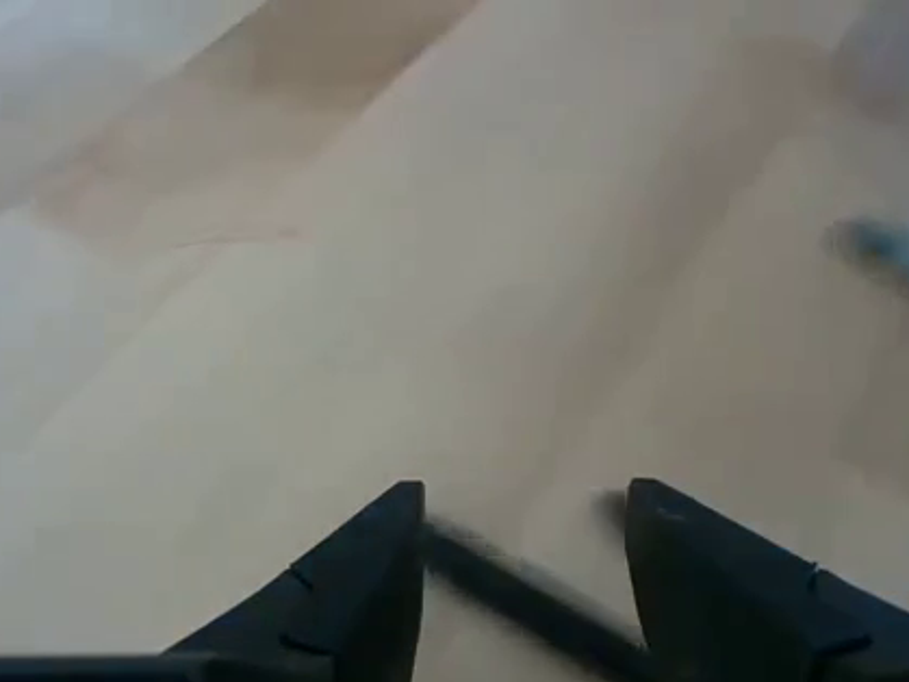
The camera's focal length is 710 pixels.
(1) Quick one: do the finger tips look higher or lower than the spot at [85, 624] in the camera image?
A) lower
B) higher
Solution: B
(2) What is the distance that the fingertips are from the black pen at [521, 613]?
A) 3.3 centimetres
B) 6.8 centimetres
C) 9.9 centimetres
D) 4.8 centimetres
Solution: A
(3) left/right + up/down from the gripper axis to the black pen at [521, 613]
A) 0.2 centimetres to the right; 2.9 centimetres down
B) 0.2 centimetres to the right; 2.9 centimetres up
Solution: A
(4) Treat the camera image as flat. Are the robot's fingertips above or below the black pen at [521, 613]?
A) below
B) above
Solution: B
